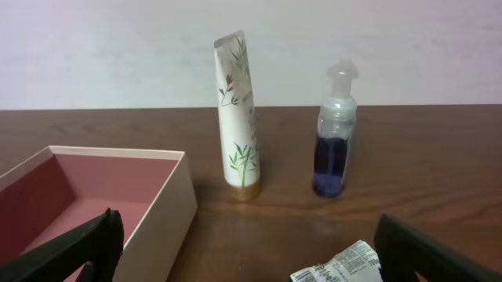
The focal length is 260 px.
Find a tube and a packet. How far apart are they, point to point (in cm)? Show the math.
Tube: pixel (238, 117), depth ≈ 28.0 cm
Packet: pixel (338, 265), depth ≈ 22.4 cm
Difference across the image ≈ 16.3 cm
Depth difference = 28.0 − 22.4 = 5.6 cm
Distance = √(difference across the image² + depth difference²) = √(16.3² + 5.6²) = 17.2 cm
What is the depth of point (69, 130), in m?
0.570
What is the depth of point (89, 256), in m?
0.076
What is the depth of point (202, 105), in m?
0.636
